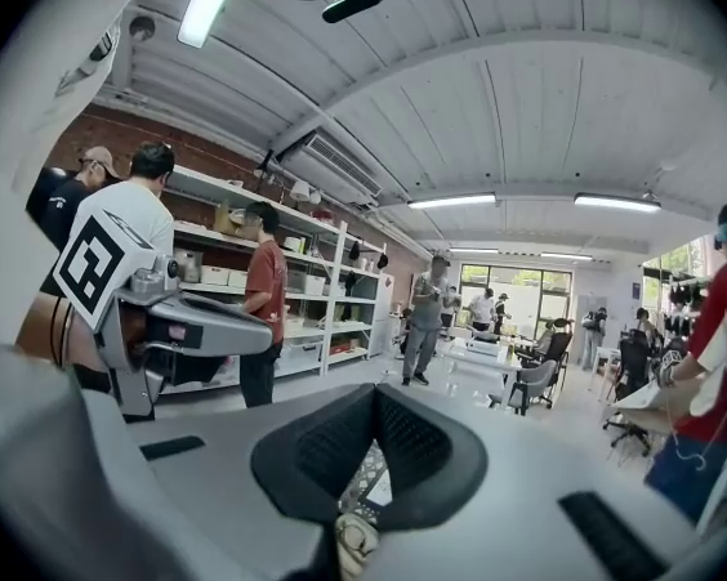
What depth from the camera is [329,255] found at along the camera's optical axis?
3.039 meters

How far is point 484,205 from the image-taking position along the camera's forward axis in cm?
272.3

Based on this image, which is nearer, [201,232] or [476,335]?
[201,232]

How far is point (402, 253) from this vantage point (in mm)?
4876

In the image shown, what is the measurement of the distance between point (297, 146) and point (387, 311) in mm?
2904

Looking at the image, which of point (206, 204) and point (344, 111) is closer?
point (344, 111)

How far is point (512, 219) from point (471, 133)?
2194 mm

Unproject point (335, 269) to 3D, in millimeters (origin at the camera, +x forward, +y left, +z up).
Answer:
(2393, 347, 258)

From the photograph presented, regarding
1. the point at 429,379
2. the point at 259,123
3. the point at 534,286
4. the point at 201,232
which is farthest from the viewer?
the point at 534,286

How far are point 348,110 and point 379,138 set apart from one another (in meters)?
0.636

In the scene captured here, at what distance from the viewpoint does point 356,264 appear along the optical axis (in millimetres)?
2817

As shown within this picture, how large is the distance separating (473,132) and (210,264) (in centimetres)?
299.5

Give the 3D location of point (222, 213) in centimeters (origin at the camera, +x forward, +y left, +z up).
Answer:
(132.7, 115.4, 62.1)

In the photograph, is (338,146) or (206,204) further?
(338,146)

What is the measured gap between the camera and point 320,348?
233.5 centimetres

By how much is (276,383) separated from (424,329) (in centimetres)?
183.2

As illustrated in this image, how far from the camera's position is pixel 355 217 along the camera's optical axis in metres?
3.366

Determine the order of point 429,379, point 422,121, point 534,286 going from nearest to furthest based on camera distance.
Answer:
point 422,121 → point 429,379 → point 534,286

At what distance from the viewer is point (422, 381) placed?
2.450 metres

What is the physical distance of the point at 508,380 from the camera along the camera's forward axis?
3.559ft

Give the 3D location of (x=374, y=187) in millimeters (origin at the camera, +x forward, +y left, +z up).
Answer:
(2519, -142, 1452)

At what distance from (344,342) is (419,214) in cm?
282.4

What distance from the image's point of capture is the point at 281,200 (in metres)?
1.884
